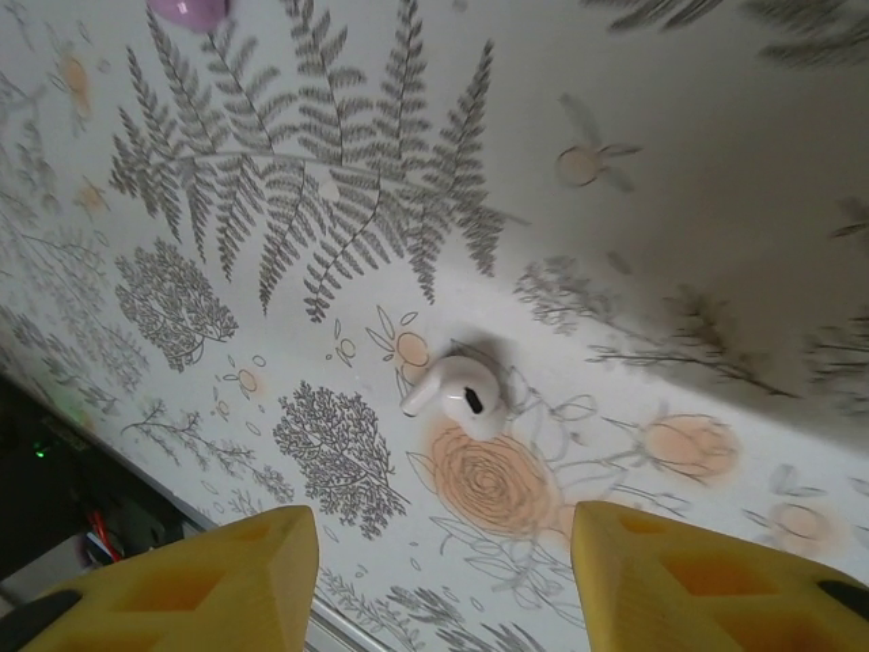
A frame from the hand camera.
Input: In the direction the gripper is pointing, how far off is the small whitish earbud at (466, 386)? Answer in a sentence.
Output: The forward offset of the small whitish earbud at (466, 386) from the gripper's fingertips along the tool axis is 4 centimeters.
